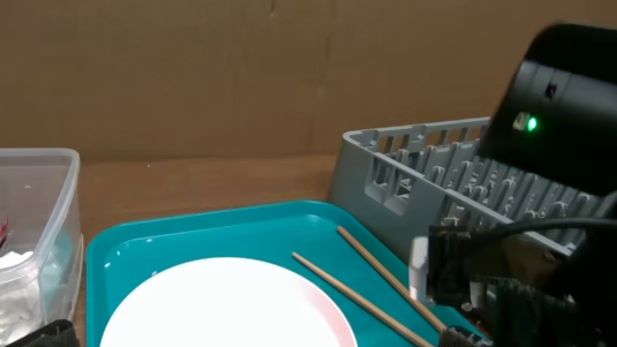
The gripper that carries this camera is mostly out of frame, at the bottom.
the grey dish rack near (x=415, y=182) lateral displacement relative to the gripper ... right: 0.160 m
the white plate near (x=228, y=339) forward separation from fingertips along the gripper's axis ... 0.152 m
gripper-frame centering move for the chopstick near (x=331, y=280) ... right: 0.071 m / down: 0.153 m
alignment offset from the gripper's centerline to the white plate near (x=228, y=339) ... left: 0.024 m / down: 0.154 m
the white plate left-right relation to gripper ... left
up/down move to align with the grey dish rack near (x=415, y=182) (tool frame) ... down: 0.072 m
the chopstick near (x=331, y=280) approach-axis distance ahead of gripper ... 0.229 m
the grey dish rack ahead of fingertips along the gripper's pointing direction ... 0.285 m
